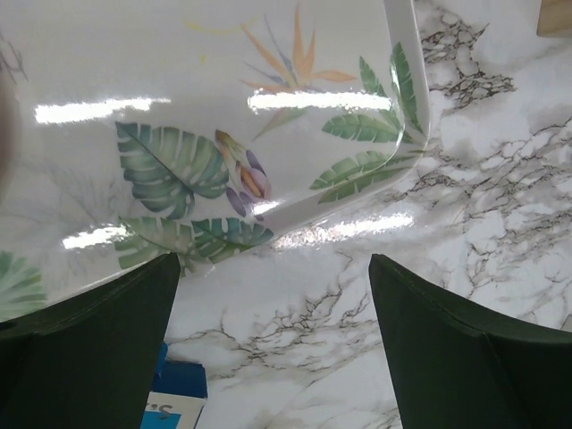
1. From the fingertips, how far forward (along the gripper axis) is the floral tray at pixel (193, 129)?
~0.092 meters
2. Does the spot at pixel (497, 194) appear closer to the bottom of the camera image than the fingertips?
no
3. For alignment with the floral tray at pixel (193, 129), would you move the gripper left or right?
left
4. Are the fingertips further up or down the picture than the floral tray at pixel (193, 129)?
down
